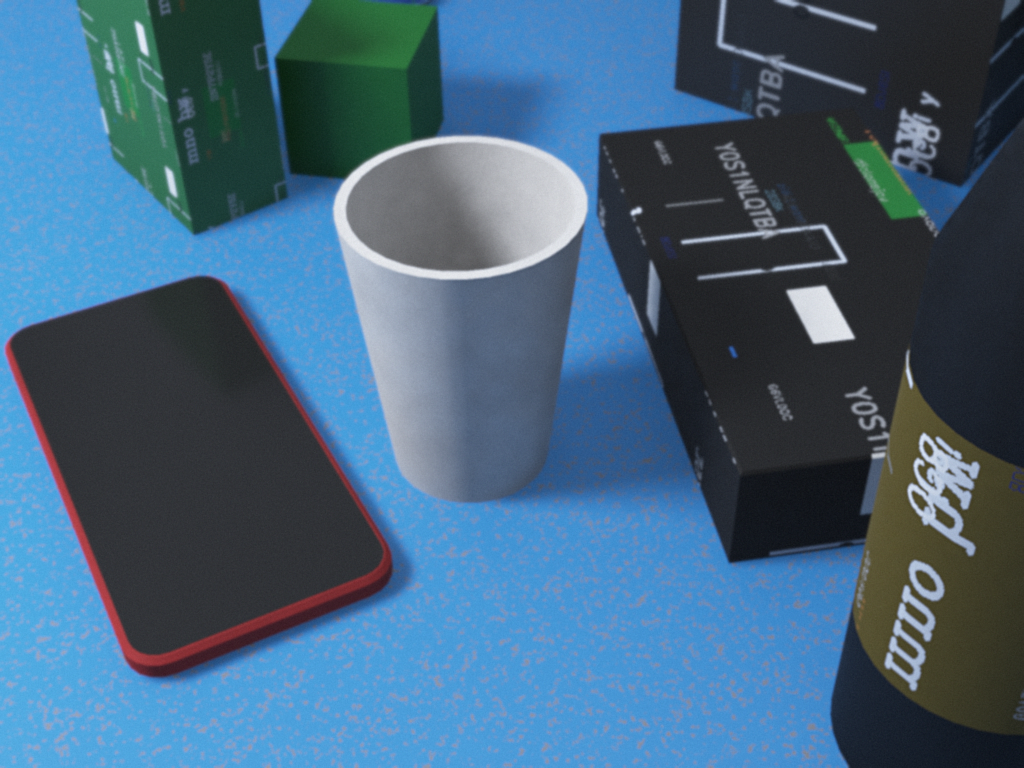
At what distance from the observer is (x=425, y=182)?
1.294 ft

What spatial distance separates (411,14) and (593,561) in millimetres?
244

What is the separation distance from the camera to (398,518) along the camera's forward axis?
15.91 inches

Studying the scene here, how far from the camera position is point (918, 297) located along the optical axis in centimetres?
42.0

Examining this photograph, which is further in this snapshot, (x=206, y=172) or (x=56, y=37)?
(x=56, y=37)

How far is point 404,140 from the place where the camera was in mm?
521

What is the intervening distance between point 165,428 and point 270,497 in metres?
0.046

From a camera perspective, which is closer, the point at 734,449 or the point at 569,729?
the point at 569,729

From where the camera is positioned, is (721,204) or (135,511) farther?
(721,204)

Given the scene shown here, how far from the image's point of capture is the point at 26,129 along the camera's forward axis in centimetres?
56.9

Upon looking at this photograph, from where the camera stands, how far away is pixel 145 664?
35.8 centimetres

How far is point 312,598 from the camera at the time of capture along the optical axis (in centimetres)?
37.2

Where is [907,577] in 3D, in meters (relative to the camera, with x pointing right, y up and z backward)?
(0.081, -0.040, -0.290)

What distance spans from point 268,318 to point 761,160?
175 mm

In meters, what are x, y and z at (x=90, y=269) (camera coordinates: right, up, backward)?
(-0.148, 0.040, -0.497)

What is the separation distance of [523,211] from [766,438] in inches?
3.64

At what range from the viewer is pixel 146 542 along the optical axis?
1.271 ft
